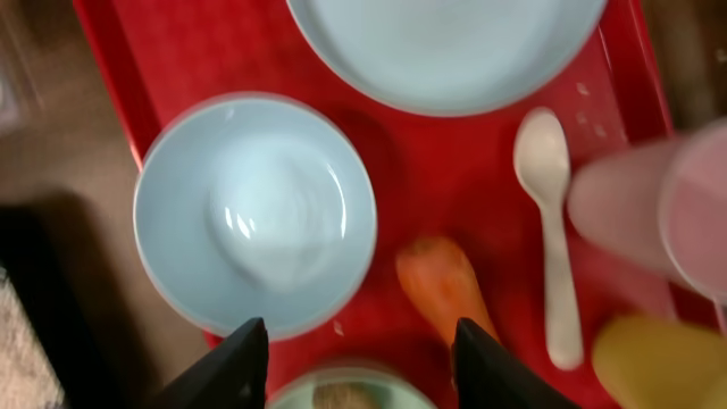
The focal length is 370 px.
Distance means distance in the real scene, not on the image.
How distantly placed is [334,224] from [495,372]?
0.525ft

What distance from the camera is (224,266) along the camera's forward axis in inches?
8.34

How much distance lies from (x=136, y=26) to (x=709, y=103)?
352 millimetres

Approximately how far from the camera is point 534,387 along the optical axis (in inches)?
2.38

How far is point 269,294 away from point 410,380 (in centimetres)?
10.6

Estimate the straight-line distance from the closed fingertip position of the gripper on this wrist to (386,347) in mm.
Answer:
149

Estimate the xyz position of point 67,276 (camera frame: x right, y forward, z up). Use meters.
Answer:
(-0.185, 0.228, -0.044)

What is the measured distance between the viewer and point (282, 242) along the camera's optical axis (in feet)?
0.735

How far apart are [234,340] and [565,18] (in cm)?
23.2

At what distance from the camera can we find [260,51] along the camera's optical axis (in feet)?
0.715

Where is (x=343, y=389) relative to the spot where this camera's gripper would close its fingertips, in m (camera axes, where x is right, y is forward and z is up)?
(-0.010, 0.110, -0.068)

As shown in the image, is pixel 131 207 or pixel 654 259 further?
pixel 131 207

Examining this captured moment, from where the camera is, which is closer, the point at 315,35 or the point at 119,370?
the point at 315,35

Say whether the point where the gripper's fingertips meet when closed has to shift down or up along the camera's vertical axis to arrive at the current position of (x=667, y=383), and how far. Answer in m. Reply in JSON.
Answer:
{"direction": "down", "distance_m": 0.051}

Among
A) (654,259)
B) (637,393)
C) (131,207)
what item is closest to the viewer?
(654,259)

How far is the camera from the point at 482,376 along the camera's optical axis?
0.074 metres

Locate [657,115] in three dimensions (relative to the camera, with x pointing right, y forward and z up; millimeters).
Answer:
(171, 212, 53)

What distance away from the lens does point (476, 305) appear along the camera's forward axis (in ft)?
0.649

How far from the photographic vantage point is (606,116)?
0.223 meters

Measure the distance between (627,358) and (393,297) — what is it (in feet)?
0.440

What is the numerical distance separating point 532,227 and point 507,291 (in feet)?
0.140

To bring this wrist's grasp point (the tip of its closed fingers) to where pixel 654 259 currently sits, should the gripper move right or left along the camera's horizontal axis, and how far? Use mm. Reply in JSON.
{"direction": "right", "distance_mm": 123}

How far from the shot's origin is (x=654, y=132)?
215mm

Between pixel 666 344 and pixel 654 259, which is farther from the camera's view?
pixel 666 344

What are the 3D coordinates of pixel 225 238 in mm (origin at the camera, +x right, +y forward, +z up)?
(-84, 223, -19)

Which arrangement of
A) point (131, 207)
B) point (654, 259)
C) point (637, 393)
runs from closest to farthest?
1. point (654, 259)
2. point (637, 393)
3. point (131, 207)

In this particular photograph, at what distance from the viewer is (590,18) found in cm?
19.5
